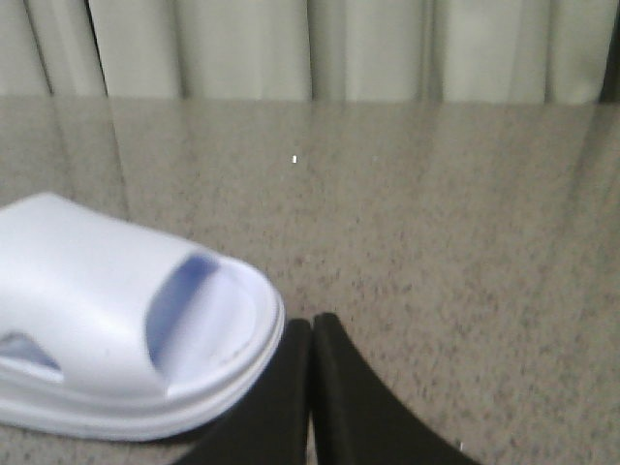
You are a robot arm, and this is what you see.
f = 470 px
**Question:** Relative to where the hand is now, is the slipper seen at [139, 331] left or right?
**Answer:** left

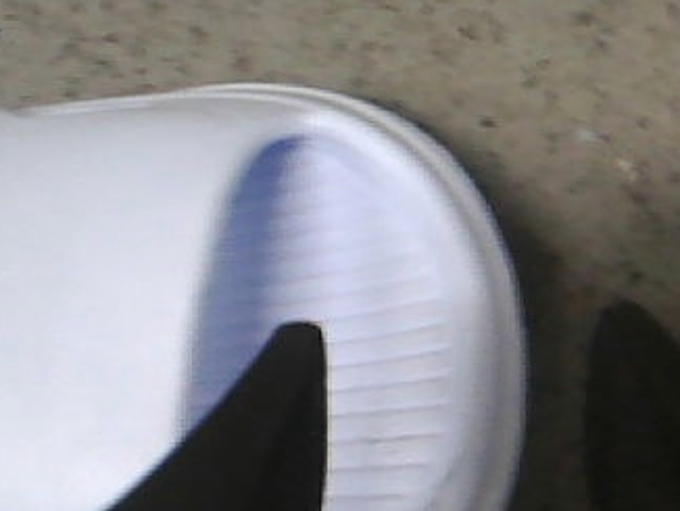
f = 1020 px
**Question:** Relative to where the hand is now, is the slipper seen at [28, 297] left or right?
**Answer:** left

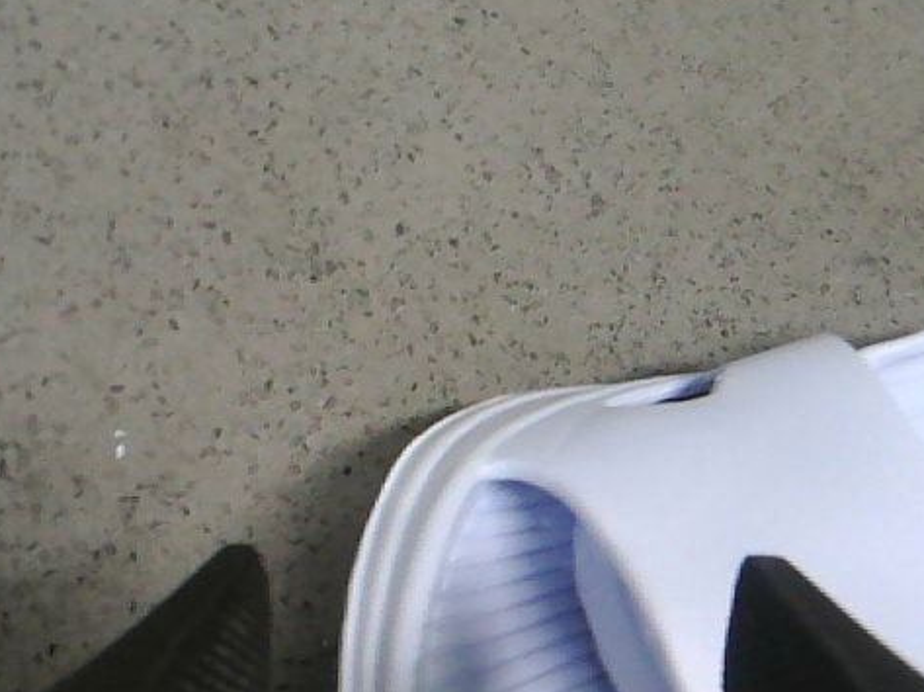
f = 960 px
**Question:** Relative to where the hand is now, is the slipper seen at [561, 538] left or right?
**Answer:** right

